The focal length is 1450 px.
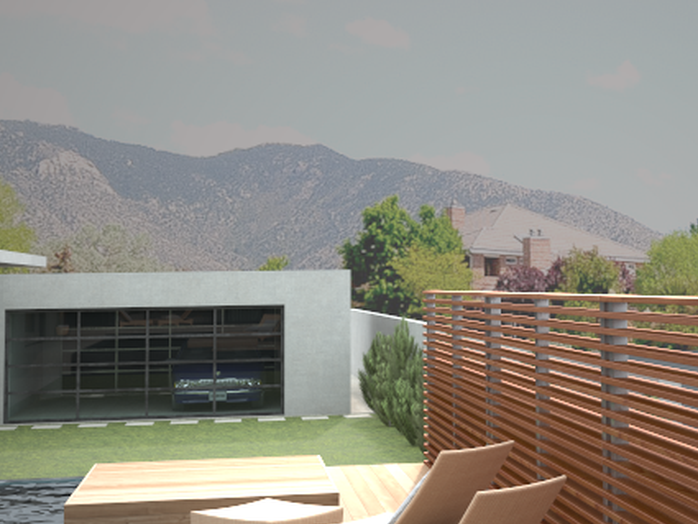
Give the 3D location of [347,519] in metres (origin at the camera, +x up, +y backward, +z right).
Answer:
(-1.99, -11.53, 0.01)

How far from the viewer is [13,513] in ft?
41.0

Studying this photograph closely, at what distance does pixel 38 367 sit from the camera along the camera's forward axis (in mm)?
28334

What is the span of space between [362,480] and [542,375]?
485 centimetres

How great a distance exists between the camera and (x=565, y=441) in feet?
28.1

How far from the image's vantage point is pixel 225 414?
93.8 feet

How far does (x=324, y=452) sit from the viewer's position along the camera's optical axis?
71.7ft

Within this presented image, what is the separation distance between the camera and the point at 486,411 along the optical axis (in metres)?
11.4

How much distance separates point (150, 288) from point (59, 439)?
4173 mm

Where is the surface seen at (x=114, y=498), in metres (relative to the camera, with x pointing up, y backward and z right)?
(-1.76, -11.38, -1.73)

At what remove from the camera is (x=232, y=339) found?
94.0 ft

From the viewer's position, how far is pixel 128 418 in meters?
28.5

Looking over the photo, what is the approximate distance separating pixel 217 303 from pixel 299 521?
18723 millimetres

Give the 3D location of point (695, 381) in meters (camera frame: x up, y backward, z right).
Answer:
(-0.51, -6.08, 1.47)

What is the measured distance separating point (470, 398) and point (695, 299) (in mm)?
6021

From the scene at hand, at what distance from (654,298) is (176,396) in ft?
73.8

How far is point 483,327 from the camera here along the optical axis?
11323mm
